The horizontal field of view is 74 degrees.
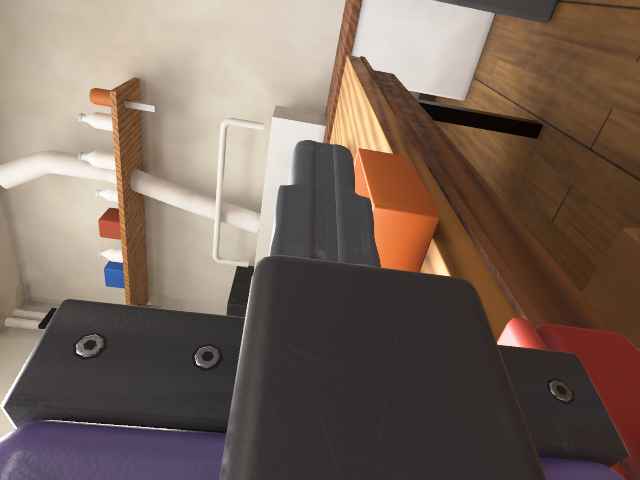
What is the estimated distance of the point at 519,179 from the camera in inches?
67.34

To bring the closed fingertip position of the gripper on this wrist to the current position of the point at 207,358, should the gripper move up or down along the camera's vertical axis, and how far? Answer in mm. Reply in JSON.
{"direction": "down", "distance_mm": 42}

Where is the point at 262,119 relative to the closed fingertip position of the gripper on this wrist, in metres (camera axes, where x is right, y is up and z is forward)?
(-0.400, 0.815, 2.808)

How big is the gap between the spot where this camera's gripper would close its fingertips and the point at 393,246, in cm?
33.2

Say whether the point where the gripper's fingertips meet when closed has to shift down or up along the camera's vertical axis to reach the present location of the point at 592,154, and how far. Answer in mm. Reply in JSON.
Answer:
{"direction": "up", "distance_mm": 242}

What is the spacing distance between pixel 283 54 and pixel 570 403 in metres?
2.954

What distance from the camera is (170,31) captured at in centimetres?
266.5

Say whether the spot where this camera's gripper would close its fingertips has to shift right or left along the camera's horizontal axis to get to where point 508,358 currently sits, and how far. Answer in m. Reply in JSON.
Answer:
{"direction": "right", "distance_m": 0.035}

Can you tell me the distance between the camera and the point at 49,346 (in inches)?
2.53

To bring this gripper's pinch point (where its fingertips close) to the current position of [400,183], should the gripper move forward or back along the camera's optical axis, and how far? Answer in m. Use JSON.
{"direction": "forward", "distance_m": 0.356}

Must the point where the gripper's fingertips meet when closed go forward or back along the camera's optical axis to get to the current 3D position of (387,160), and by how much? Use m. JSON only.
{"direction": "forward", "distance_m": 0.418}

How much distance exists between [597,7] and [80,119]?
2.679m

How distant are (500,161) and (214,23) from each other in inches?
75.69

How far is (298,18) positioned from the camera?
8.662 feet

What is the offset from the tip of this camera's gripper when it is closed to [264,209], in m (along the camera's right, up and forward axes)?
(-0.378, 0.185, 2.751)

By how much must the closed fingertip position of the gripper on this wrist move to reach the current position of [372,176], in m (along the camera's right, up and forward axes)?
(0.064, 0.053, 0.359)

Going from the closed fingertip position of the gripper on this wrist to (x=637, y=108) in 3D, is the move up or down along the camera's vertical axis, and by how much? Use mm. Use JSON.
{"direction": "up", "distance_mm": 340}

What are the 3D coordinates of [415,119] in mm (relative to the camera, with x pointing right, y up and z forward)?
(227, 286, 1010)

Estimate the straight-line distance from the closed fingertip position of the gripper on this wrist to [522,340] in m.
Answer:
0.116

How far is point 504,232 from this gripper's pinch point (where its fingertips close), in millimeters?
478
